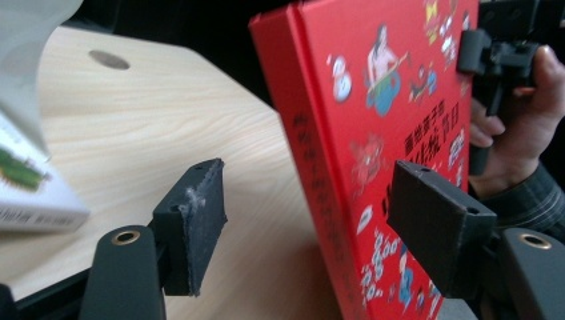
Q: How much distance separates the camera from the spot at (67, 236)?
A: Approx. 178 millimetres.
Q: delta depth the spot at (49, 256) vs the spot at (339, 202)?
A: Approx. 57 millimetres.
Q: Need the camera-distance difference: the spot at (204, 90) minus the spot at (287, 200).
A: Approx. 134 millimetres.
Q: Tell me if the spot at (224, 123) is farther away than the spot at (167, 283). Reply YES or NO.
A: YES.
Q: Next, the distance between the spot at (287, 200) and the spot at (167, 283).
A: Approx. 276 millimetres.
Q: What's the as-the-crow-flies distance from the spot at (49, 256) to the spot at (224, 123)?
A: Approx. 280 millimetres.
